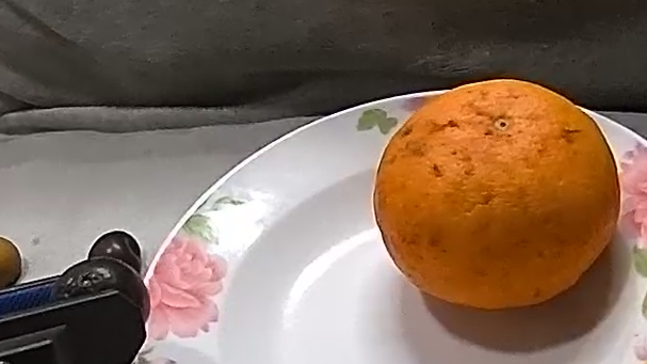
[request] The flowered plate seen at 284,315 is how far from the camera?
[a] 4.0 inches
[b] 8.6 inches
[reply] b
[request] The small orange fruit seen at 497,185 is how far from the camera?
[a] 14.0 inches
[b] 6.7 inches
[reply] b
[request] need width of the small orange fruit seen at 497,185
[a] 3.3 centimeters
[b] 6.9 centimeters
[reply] b
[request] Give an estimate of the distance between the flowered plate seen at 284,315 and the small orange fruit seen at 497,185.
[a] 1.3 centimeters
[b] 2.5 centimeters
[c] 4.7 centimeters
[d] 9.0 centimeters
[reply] d
